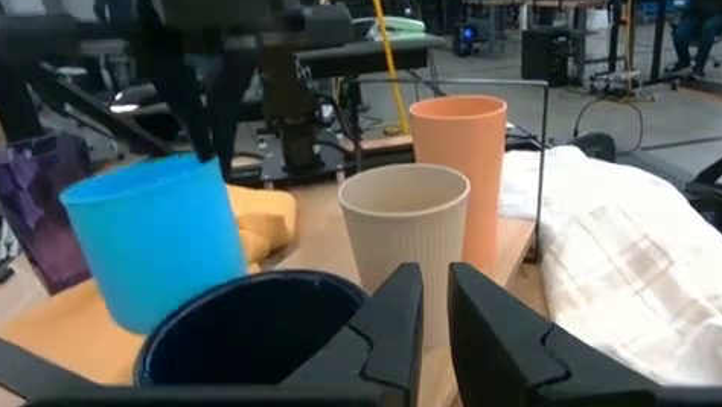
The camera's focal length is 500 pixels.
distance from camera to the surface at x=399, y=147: 0.80 m
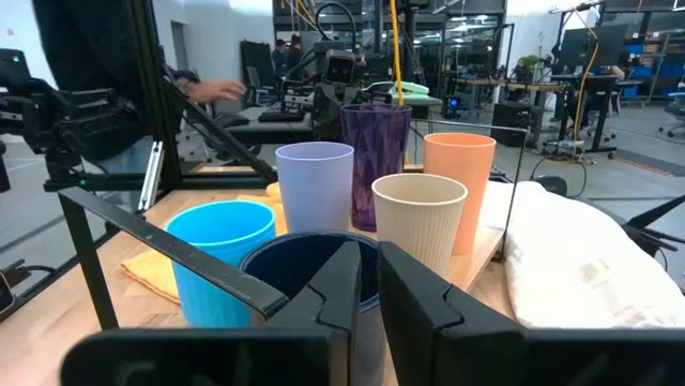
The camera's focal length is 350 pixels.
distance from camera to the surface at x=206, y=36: 4.41 m
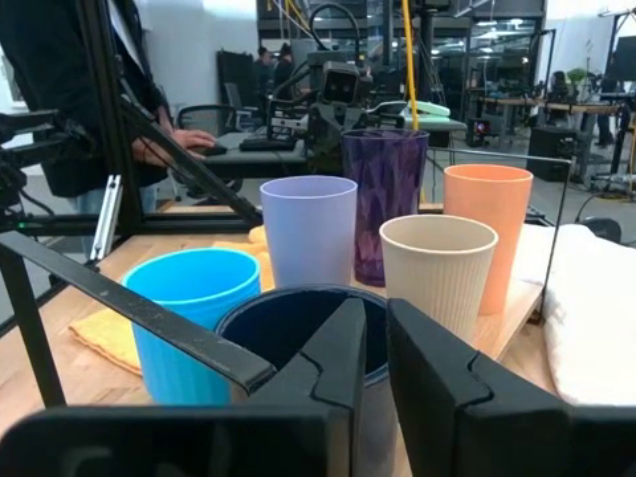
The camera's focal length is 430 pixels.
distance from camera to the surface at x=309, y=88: 0.64 m
